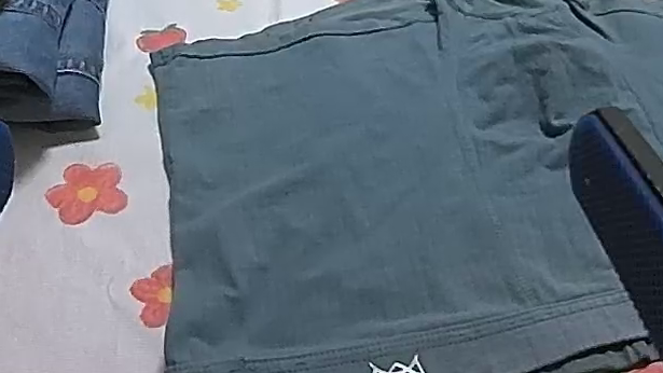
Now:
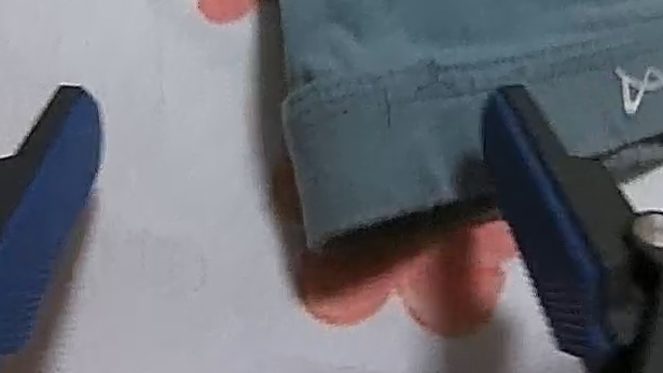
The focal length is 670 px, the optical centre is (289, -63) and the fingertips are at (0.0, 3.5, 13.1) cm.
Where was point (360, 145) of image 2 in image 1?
out of view
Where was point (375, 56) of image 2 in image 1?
[216, 353]
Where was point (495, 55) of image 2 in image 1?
[289, 354]
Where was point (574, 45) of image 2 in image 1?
[345, 348]
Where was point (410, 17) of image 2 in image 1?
[250, 330]
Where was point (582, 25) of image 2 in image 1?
[362, 334]
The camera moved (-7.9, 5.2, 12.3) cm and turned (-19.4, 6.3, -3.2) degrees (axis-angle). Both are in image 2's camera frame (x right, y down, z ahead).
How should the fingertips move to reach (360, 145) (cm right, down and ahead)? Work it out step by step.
Match in image 1: out of view, so can't triangulate
Depth by eye ≈ 11.9 cm
Right of the camera = (x − centre x) × depth ÷ focal length = (360 − 289) × 11.9 ÷ 670 = 1.3 cm
Down from the camera = (y − centre y) × depth ÷ focal length = (145 − (-63)) × 11.9 ÷ 670 = 3.7 cm
Offset = (right, down, depth) − fingertips = (1.3, 3.7, 11.9) − (0.0, 3.5, 13.1) = (1.3, 0.2, -1.2) cm
Between the fingers? yes
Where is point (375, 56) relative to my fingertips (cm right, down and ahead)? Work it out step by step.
Match in image 1: (216, 353)
Lens distortion: too large to triangulate
Depth by eye ≈ 13.6 cm
Right of the camera = (x − centre x) × depth ÷ focal length = (375 − 289) × 13.6 ÷ 670 = 1.7 cm
Down from the camera = (y − centre y) × depth ÷ focal length = (56 − (-63)) × 13.6 ÷ 670 = 2.4 cm
Offset = (right, down, depth) − fingertips = (1.7, 2.4, 13.6) − (0.0, 3.5, 13.1) = (1.7, -1.1, 0.5) cm
Between the fingers? maybe
